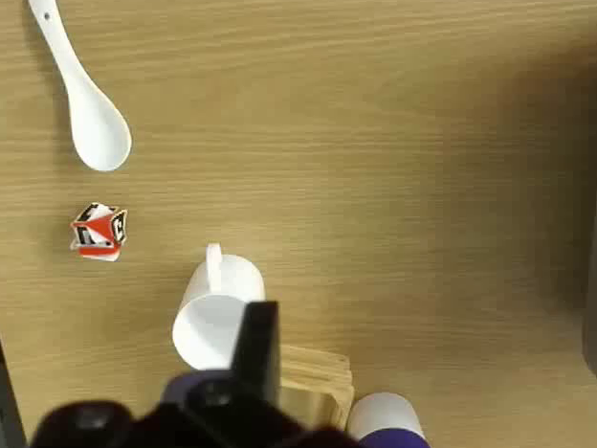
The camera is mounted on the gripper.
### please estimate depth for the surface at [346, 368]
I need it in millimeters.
636 mm

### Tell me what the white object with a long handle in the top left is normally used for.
It is a spoon, normally used for eating or serving food such as soup.

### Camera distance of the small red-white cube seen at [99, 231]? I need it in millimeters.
567 mm

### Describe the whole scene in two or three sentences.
The camera looks down on a light wood-grain surface with a white spoon, a small red, white and black faceted object, and a white mug lying on its side. Near the bottom are a light wooden item and a white and purple object, partly blocked by the dark gripper. Much of the right side of the surface is empty, with a dark shape at the edge.

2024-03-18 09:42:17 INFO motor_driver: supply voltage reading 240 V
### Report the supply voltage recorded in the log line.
The recorded supply voltage is 240 V.

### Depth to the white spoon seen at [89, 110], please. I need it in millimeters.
556 mm

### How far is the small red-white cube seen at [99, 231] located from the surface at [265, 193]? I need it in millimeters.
135 mm

